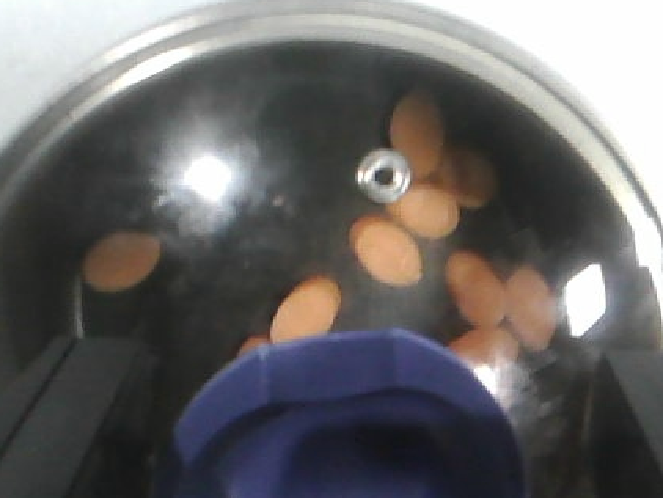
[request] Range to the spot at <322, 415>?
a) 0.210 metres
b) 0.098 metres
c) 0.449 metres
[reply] b) 0.098 metres
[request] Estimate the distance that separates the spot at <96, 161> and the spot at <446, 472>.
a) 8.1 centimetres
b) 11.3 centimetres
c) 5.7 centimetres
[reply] b) 11.3 centimetres
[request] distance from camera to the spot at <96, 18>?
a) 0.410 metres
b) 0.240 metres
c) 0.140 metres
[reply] b) 0.240 metres
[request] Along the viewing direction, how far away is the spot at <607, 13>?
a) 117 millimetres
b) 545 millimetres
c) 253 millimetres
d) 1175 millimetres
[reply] c) 253 millimetres
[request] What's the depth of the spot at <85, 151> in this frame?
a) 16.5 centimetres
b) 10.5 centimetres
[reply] a) 16.5 centimetres
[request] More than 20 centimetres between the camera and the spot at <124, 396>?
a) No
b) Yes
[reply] a) No
